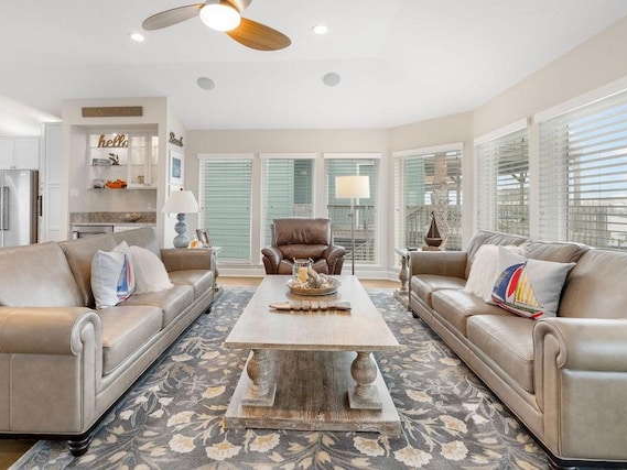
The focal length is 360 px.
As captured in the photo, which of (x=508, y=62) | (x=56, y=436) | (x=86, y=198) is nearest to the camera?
(x=56, y=436)

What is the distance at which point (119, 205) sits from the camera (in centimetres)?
577

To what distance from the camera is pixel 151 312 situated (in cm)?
226

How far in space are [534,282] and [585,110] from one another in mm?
1792

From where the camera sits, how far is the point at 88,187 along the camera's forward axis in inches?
221

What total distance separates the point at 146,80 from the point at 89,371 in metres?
4.46

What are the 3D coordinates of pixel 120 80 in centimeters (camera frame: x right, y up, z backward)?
(-265, 212, -481)

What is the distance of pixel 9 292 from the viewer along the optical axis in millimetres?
1782

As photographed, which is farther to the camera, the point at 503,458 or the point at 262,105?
the point at 262,105

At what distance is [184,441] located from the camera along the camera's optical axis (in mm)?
1640

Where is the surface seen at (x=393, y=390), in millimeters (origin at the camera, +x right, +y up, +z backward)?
(485, -943, -2206)

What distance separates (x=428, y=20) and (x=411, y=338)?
2.95 metres

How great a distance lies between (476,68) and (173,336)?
406cm

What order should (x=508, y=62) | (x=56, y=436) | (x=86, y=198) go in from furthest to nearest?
(x=86, y=198), (x=508, y=62), (x=56, y=436)

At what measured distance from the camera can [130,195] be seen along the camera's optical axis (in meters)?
5.78

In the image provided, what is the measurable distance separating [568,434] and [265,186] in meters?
5.21

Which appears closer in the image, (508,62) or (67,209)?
(508,62)

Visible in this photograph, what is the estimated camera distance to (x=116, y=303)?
2.40 metres

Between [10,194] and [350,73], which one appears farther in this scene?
[10,194]

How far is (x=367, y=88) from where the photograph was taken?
16.4 ft

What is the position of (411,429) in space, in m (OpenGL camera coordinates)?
(0.48, -0.96, -1.80)

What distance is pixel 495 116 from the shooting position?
447 centimetres

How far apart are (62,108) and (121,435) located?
5.44 meters
